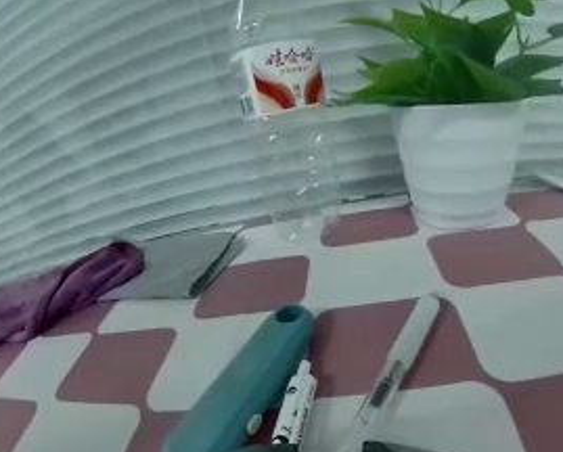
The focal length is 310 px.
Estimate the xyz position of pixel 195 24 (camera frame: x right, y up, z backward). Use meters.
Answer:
(-0.091, 0.208, -0.311)

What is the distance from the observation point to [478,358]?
0.398ft

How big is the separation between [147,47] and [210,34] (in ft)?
0.229

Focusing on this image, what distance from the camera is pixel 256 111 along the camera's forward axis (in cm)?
23.7

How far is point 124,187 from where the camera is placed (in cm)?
38.9

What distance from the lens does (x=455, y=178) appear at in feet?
0.689

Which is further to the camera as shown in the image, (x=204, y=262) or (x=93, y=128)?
(x=93, y=128)

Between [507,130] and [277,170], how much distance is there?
173 mm

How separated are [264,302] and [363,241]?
0.318 ft

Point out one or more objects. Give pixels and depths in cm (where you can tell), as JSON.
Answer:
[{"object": "potted plant", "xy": [474, 111], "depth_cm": 17.9}, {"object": "short white marker", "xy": [289, 404], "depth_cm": 12.0}, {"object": "clear pen", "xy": [379, 392]}, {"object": "teal pen", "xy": [237, 383], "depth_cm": 12.9}, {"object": "upright water bottle", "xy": [277, 95]}]

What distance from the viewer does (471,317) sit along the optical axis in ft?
0.482

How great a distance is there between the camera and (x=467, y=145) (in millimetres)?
193

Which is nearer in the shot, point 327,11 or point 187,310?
point 187,310

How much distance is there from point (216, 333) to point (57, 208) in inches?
14.06

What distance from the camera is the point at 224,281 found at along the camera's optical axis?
254mm

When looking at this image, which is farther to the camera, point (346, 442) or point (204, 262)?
point (204, 262)

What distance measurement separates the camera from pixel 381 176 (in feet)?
1.127

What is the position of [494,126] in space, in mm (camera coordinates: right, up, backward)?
(137, 72, -182)
